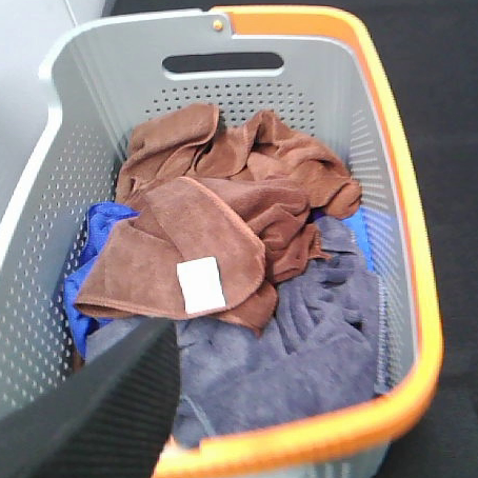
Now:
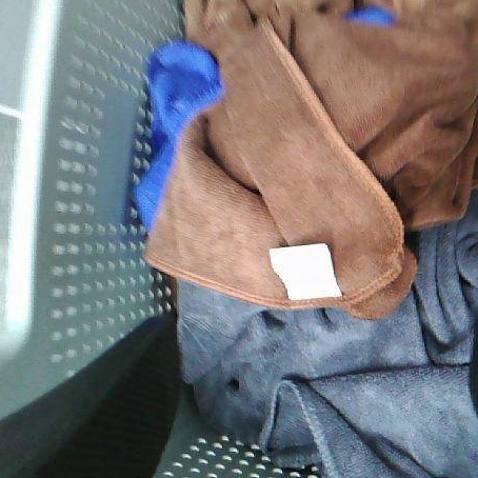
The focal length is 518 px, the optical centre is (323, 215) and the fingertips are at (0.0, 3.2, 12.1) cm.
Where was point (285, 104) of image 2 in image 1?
[190, 194]
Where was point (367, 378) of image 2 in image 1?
[245, 379]
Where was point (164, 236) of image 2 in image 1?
[95, 280]
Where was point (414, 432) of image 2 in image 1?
[281, 404]
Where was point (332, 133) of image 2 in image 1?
[219, 201]
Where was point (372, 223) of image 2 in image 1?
[245, 253]
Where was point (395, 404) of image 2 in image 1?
[266, 387]
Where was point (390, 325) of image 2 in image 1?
[261, 348]
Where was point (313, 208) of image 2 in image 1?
[206, 246]
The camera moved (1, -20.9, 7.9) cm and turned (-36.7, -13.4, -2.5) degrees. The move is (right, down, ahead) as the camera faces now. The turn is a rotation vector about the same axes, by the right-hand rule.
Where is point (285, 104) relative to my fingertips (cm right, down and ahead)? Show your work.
Same point in image 1: (190, 194)
Lens distortion: small
Corrected for the turn = (190, 194) rotated by (36.7, 13.4, 2.5) degrees = (309, -203)
Parallax in y = -203 - 104 = -307 px
Pixels from centre = -203 - 215 = -418 px
Depth = (focal length · move down - pixels from centre · move ahead) / parallax = (518 · (-20.9) - (-418) · 7.9) / (-307) = (-10826.2 - (-3302.2)) / (-307) = -7524 / (-307) = 24.5 cm
Right of the camera = (x - centre x) · depth / focal length = (285 - 323) · 24.5 / 518 = -1.8 cm
Down from the camera = (y - centre y) · depth / focal length = (104 - 215) · 24.5 / 518 = -5.2 cm
From the fingertips = (right, down, depth) - fingertips = (-1.8, -5.2, 24.5) - (0.0, 3.2, 12.1) = (-1.8, -8.4, 12.4) cm
Between the fingers? no
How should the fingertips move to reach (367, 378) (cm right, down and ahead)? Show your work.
Same point in image 1: (245, 379)
Lens distortion: small
Corrected for the turn = (245, 379) rotated by (36.7, 13.4, 2.5) degrees = (371, 33)
Parallax in y = 33 - 378 = -345 px
Pixels from centre = 33 - 215 = -182 px
Depth = (focal length · move down - pixels from centre · move ahead) / parallax = (518 · (-20.9) - (-182) · 7.9) / (-345) = (-10826.2 - (-1437.8)) / (-345) = -9388.4 / (-345) = 27.2 cm
Right of the camera = (x - centre x) · depth / focal length = (367 - 323) · 27.2 / 518 = 2.3 cm
Down from the camera = (y - centre y) · depth / focal length = (378 - 215) · 27.2 / 518 = 8.6 cm
From the fingertips = (right, down, depth) - fingertips = (2.3, 8.6, 27.2) - (0.0, 3.2, 12.1) = (2.3, 5.4, 15.1) cm
Between the fingers? no
